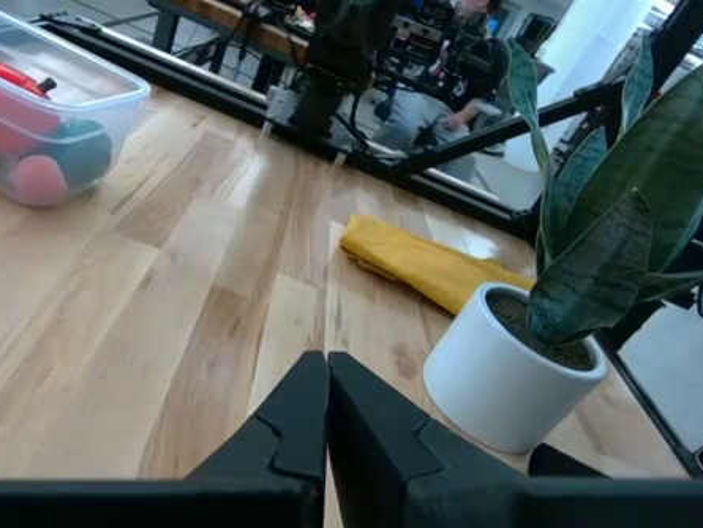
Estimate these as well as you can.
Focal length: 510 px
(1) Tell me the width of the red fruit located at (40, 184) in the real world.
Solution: 30 mm.
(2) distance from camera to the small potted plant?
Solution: 307 mm.
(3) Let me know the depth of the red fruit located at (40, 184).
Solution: 337 mm.
